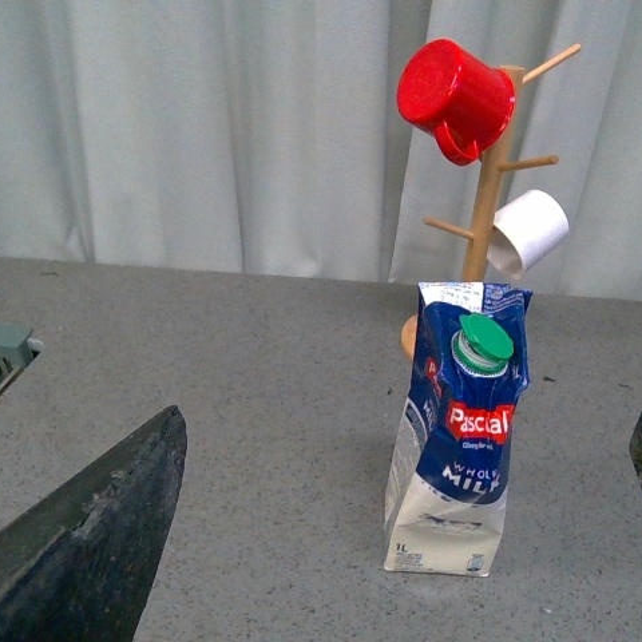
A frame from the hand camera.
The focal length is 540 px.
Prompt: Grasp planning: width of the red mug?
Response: About 9.2 centimetres.

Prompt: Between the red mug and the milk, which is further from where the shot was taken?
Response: The red mug.

